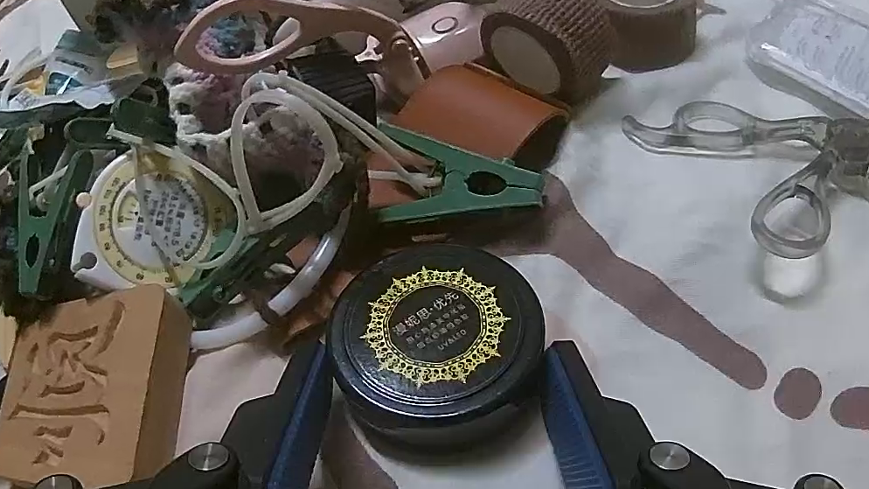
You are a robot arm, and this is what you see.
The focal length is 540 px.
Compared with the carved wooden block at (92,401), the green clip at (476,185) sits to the right in the photo.
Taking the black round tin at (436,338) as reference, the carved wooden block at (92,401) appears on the left side in the photo.
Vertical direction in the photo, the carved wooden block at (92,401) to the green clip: up.
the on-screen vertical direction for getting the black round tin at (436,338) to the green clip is up
